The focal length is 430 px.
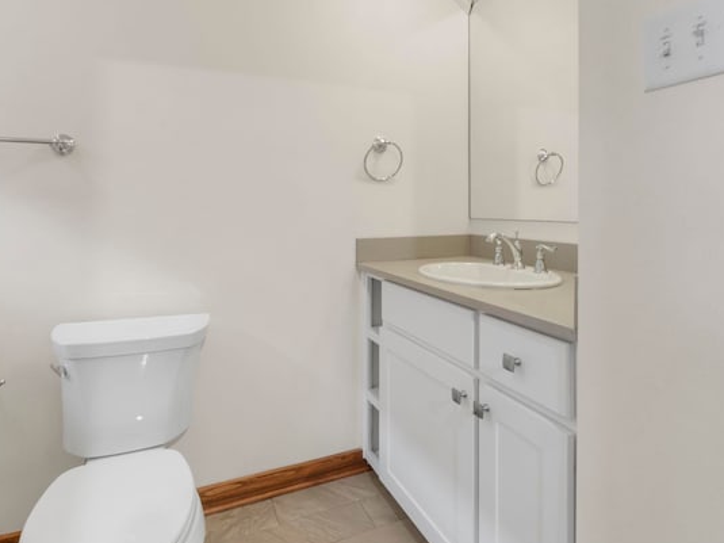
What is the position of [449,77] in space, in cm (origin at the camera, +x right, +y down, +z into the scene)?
(39, -86, 194)

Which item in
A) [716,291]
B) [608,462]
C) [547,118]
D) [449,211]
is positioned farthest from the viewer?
[449,211]

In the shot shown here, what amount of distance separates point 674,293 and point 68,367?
1.38 m

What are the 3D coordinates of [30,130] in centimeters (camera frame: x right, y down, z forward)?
(-102, -43, 130)

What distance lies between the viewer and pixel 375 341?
1.72 meters

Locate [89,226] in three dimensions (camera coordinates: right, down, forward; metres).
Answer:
(-0.88, -0.15, 1.39)

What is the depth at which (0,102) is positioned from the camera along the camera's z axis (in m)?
1.27

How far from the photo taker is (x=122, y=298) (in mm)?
1441

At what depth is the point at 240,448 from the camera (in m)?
1.65

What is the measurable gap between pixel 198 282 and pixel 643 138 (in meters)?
1.36

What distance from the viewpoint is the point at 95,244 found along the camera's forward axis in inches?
55.0

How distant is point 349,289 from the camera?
1790 millimetres

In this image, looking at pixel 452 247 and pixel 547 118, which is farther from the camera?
pixel 452 247

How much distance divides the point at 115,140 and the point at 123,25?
375 mm

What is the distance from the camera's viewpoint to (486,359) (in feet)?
3.50

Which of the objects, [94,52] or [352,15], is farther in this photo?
[352,15]

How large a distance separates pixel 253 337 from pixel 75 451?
0.64 meters

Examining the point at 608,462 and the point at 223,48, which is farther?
the point at 223,48

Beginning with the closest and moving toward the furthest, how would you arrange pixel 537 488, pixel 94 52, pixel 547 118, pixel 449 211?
pixel 537 488
pixel 94 52
pixel 547 118
pixel 449 211

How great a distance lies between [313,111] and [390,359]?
38.7 inches

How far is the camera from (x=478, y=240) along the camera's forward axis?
78.5 inches

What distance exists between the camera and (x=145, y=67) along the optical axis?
4.67ft

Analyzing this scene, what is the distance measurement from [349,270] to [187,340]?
0.72 metres
